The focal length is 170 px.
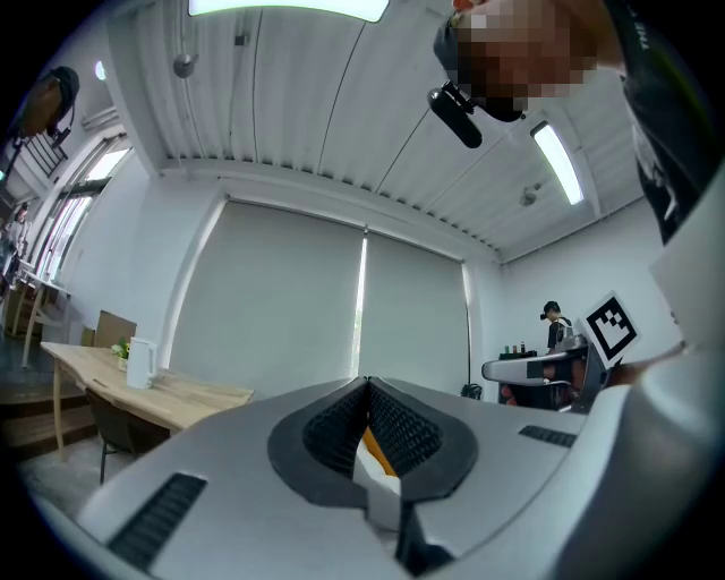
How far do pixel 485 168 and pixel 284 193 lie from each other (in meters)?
2.212

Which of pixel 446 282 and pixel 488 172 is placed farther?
pixel 446 282

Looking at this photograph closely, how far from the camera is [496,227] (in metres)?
2.129

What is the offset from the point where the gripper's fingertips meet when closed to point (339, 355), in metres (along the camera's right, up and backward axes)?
(-0.246, -0.569, -1.508)

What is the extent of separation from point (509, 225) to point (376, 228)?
2048 mm

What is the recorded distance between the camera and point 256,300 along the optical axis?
146.3 centimetres

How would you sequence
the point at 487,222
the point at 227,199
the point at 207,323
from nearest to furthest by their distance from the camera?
the point at 207,323 < the point at 227,199 < the point at 487,222

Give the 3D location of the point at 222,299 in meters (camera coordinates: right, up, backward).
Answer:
(-1.321, -0.071, -1.342)

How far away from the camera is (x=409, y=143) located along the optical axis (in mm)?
1303

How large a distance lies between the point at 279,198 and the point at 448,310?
2.573m

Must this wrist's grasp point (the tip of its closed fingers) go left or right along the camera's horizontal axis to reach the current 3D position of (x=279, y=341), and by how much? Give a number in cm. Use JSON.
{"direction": "left", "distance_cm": 78.3}

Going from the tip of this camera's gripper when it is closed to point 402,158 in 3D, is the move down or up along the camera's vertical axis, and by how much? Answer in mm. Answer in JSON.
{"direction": "up", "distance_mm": 1429}

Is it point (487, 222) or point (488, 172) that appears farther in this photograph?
point (487, 222)

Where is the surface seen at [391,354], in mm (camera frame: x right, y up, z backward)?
(300, -668, -1768)

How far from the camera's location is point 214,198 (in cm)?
137.2

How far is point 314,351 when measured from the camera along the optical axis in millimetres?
1544

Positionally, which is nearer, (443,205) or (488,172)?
(488,172)

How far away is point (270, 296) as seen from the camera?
59.87 inches

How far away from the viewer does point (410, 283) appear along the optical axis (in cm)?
211.0

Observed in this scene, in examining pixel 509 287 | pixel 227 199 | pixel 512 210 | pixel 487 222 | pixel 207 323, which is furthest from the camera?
pixel 509 287

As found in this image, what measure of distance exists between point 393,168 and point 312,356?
211.6 cm

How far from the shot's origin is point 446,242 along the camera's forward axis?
234.0 centimetres

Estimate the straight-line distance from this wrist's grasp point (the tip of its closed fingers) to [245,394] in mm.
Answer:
1278

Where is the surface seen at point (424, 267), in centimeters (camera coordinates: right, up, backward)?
(83.7, 33.3, -227.0)

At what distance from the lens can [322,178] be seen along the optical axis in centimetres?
173.7

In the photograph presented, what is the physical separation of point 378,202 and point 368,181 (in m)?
0.271

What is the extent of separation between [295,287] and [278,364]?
75.0 centimetres
